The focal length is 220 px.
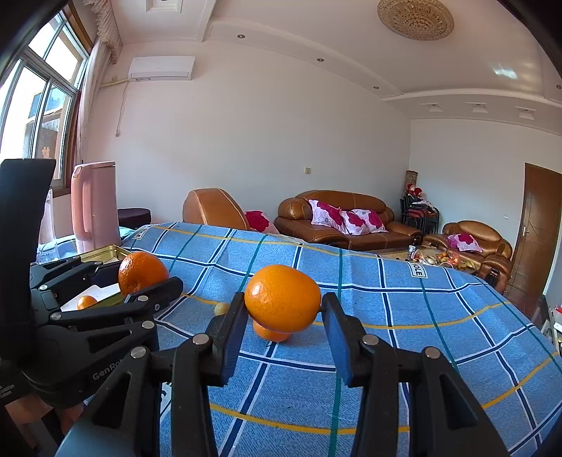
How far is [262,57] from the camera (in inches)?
81.27

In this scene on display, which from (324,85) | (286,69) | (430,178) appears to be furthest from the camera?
(430,178)

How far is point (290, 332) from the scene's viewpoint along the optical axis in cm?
10.3

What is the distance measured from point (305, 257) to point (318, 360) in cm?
19.6

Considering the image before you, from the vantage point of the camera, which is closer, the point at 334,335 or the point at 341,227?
the point at 334,335

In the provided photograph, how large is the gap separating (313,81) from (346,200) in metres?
1.865

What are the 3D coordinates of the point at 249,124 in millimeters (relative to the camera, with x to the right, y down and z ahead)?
(-411, -1432, 2337)

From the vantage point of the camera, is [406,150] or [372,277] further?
[406,150]

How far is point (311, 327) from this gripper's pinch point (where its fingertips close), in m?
0.156

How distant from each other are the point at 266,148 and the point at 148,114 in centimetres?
154.0

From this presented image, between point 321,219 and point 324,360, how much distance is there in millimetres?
2250

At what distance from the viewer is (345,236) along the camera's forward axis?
2252mm

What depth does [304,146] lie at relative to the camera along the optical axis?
2731 mm

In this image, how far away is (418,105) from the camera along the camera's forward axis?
280.5 centimetres

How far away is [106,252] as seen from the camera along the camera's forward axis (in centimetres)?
31.9

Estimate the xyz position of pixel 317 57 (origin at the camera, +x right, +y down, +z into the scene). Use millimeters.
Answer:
(477, -2575, 2164)

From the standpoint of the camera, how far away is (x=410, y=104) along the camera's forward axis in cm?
290.5

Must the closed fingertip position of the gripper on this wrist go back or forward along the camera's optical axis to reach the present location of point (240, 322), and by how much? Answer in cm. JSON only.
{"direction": "back", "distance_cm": 3.3}

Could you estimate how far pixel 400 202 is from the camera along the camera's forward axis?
357.9 centimetres

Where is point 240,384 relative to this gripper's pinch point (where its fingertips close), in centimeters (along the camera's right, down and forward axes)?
(-4.2, 9.8, 4.1)

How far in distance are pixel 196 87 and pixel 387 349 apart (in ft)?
9.210

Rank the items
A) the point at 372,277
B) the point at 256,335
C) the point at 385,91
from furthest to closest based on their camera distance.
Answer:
the point at 385,91 > the point at 372,277 > the point at 256,335

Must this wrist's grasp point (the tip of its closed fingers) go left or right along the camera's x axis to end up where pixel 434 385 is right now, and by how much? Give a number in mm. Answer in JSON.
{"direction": "right", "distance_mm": 48}

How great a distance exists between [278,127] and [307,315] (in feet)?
9.299

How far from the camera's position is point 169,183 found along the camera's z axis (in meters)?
2.147

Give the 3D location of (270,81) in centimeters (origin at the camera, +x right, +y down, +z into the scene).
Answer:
(-16.9, -208.8, 224.5)

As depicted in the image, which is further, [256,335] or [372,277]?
[372,277]
